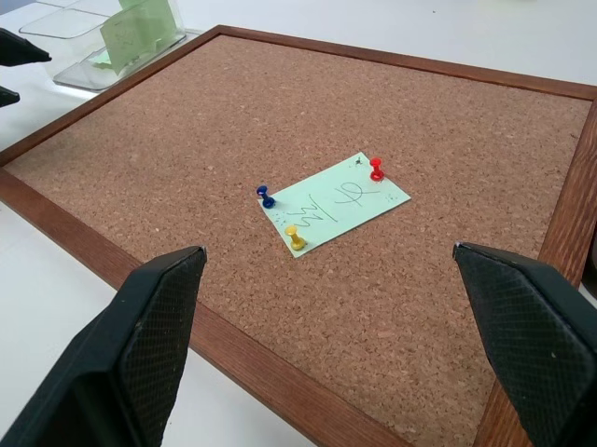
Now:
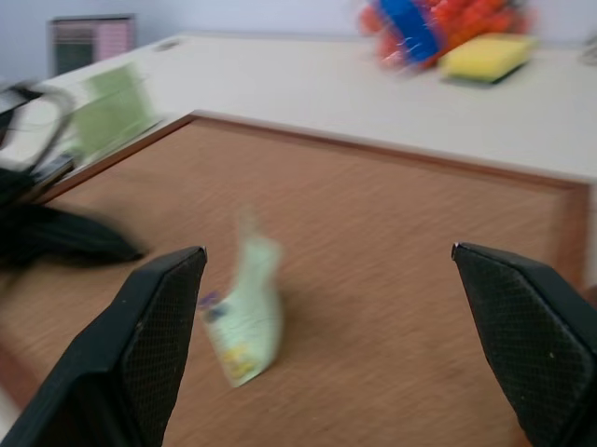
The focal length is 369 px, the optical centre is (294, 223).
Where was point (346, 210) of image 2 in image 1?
[378, 120]
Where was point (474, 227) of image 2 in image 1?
[500, 135]
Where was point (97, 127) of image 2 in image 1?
[125, 40]
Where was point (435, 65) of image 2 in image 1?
out of view
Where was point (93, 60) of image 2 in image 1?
out of view
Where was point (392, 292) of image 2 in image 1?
[421, 190]
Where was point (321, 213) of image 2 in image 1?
[353, 122]
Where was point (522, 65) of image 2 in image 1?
out of view
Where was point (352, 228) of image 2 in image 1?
[383, 135]
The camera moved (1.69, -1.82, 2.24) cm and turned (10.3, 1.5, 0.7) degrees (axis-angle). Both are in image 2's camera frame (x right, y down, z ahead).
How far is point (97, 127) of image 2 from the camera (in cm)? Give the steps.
Match in image 1: (125, 40)
Lens distortion: small
With the camera's turn undone = (125, 40) rotated by (-10.3, -1.5, -0.7) degrees = (123, 117)
Parallax in x = 123 - 97 = 26 px
Pixels from centre = 123 - 294 = -171 px
Depth = (focal length * move right - pixels from centre * move ahead) / parallax = (369 * 1.69 - (-171) * 2.24) / 26 = (623.61 - (-383.04)) / 26 = 1006.65 / 26 = 38.7 cm
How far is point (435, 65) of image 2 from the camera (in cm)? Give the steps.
Match in image 1: out of view, so can't triangulate
Estimated depth: about 45.6 cm
